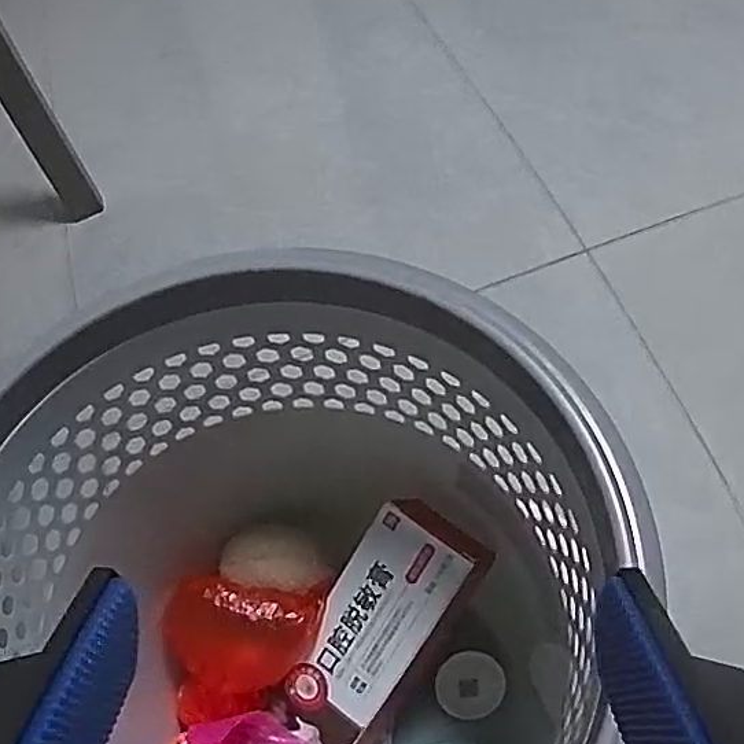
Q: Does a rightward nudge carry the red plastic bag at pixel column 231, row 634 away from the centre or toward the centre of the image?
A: Toward the centre
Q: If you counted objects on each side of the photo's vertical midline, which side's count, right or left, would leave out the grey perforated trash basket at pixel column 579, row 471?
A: Left
